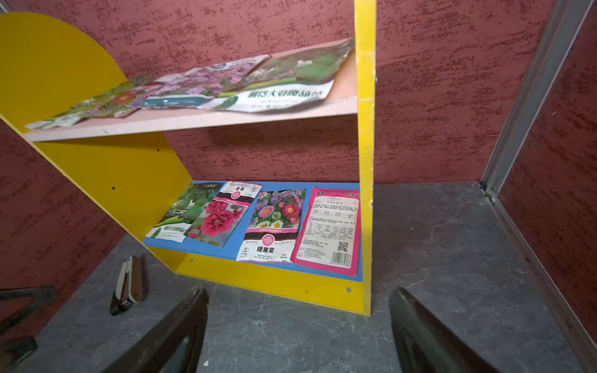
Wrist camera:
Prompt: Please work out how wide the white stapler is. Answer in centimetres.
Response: 8.2 centimetres.

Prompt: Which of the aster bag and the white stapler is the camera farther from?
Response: The white stapler.

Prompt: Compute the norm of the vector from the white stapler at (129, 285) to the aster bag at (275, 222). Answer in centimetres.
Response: 43.4 centimetres.

